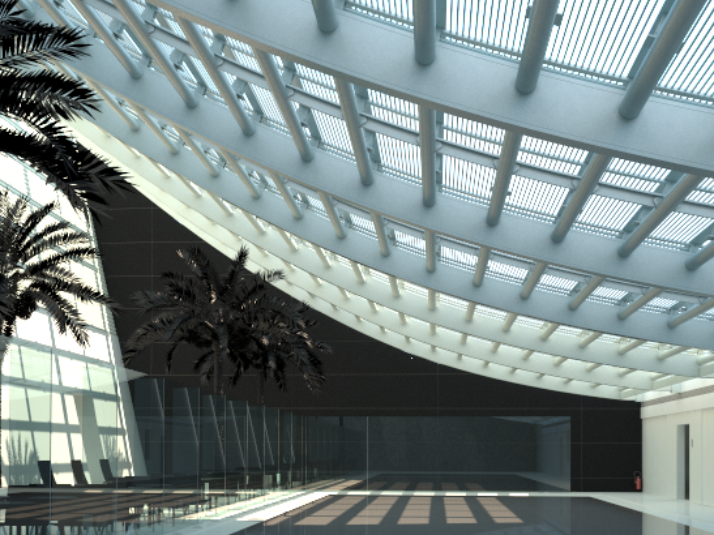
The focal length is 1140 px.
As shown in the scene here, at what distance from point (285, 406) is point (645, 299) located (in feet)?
76.8

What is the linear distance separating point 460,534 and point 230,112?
27.3 feet

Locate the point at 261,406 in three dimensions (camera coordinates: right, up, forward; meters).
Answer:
(-2.52, -3.67, 29.86)

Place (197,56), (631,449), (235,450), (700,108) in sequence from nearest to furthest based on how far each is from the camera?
(700,108) < (197,56) < (235,450) < (631,449)

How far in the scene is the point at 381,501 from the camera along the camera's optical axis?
3254 cm

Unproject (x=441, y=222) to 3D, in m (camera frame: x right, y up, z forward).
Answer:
(1.22, 0.63, 16.77)

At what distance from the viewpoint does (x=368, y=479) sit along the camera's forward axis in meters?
39.4

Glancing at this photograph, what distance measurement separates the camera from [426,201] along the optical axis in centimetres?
1654

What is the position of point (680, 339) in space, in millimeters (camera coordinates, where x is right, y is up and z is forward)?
(6263, -1423, 22264)

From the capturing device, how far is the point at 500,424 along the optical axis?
1553 inches

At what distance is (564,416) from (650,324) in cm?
1752

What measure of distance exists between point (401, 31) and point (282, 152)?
6396 millimetres

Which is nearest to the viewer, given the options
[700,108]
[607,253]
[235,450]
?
[700,108]

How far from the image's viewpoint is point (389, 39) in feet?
35.7

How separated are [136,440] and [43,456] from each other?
13.7 feet

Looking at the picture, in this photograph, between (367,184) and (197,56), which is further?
(367,184)

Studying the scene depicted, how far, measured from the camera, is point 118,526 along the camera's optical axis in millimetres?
16101

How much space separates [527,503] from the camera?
106 ft

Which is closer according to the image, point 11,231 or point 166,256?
point 11,231

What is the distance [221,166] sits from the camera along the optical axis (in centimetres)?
2352

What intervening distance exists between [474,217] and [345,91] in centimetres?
462

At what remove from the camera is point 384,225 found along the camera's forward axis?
2003 centimetres
